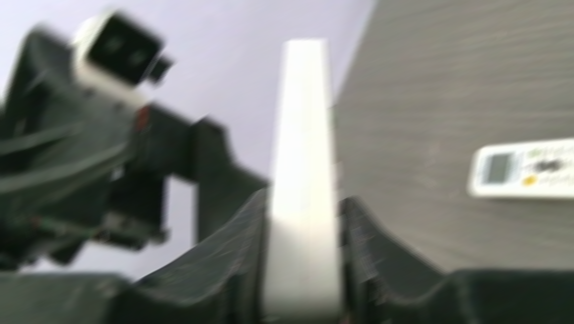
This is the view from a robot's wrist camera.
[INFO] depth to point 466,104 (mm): 470
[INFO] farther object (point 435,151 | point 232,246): point 435,151
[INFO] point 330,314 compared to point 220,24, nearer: point 330,314
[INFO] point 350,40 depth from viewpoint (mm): 765
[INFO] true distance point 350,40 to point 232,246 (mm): 719
